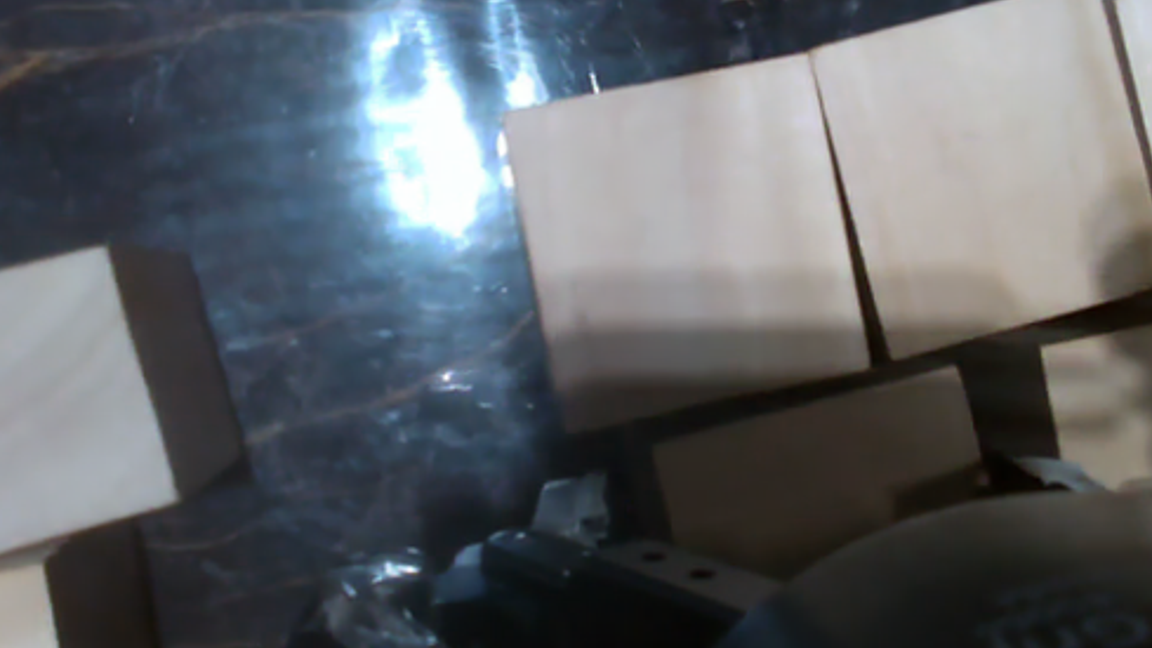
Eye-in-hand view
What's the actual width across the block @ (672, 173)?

roughly 5.8 cm

